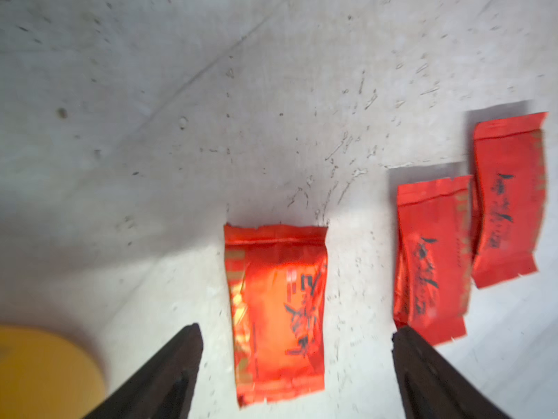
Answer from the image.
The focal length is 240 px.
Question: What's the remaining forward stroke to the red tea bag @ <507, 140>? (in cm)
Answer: 9.2 centimetres.

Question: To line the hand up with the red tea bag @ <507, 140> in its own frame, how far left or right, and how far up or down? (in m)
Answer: Right: 0.134 metres, up: 0.055 metres.

